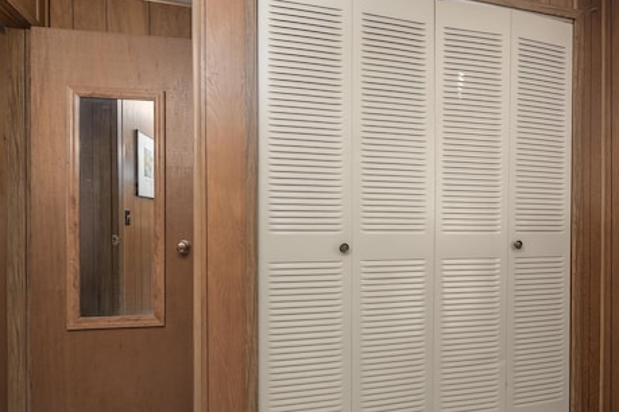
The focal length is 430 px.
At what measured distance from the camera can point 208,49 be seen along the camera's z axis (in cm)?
169

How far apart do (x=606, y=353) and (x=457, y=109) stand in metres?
1.50

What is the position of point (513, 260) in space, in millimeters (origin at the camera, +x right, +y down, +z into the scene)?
(987, 269, 2067)

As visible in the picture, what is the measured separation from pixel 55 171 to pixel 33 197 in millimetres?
165

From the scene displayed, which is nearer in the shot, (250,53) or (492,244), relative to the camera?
(250,53)

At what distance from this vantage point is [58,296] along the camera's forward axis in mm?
2077

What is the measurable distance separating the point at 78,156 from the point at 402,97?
5.22 feet

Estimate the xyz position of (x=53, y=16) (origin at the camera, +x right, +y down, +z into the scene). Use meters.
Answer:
(-1.31, -0.96, 2.26)

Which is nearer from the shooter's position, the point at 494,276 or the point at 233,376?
the point at 233,376

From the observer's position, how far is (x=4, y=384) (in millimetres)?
2124

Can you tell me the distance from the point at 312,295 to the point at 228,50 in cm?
103

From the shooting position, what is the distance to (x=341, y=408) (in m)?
1.76

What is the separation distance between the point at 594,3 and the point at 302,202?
187 centimetres

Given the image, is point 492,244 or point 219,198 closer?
point 219,198

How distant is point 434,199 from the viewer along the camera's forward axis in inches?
77.4

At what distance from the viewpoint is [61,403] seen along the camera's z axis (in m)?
2.05

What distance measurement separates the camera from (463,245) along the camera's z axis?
199 centimetres

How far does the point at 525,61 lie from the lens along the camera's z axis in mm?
2127

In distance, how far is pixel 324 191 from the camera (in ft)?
5.85

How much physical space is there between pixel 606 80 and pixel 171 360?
105 inches

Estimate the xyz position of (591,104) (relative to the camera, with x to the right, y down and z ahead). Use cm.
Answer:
(144, -51, 225)
